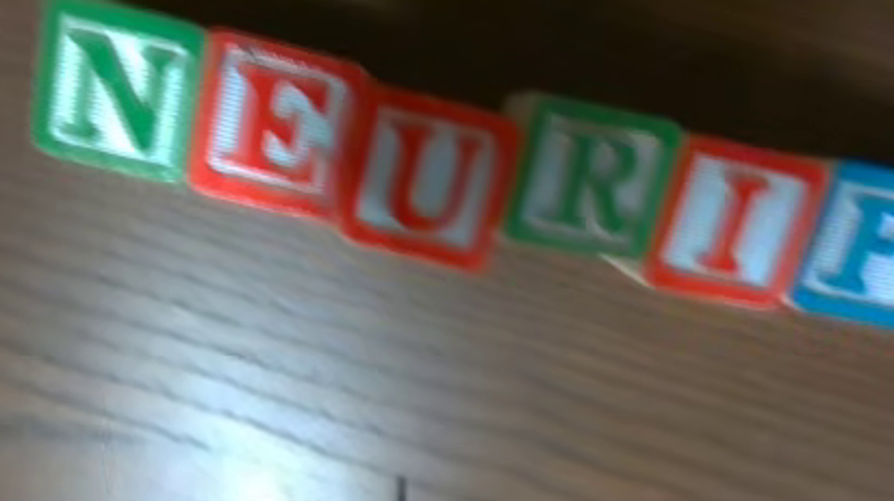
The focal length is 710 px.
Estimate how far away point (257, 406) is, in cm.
18.2
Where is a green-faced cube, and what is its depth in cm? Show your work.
Position in the image: (120, 55)
Edge pixels: (101, 166), (129, 10)
Size in the image = sqrt((129 - 101)**2 + (166 - 10)**2) = 158 px
True size ~ 2.9 cm
Depth = focal length * true size / size in the image = 710 * 2.9 / 158 = 13.0 cm
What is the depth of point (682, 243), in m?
0.139
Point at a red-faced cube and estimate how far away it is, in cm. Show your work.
Position in the image: (424, 202)
Edge pixels: (410, 255), (449, 102)
Size in the image = sqrt((449 - 410)**2 + (255 - 102)**2) = 158 px
True size ~ 3.0 cm
Depth = focal length * true size / size in the image = 710 * 3.0 / 158 = 13.5 cm
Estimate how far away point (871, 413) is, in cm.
18.4
